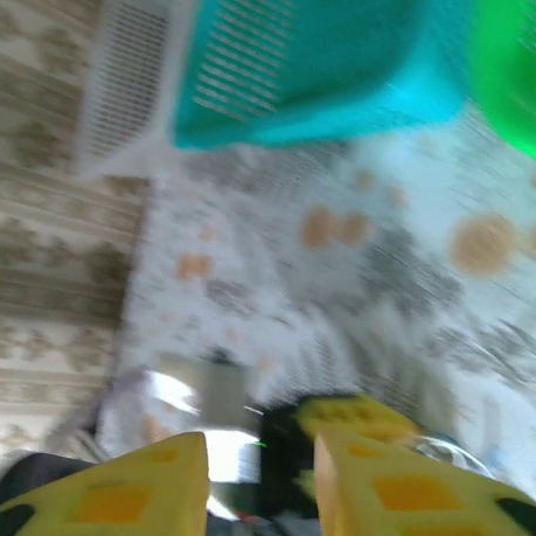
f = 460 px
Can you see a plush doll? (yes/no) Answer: No.
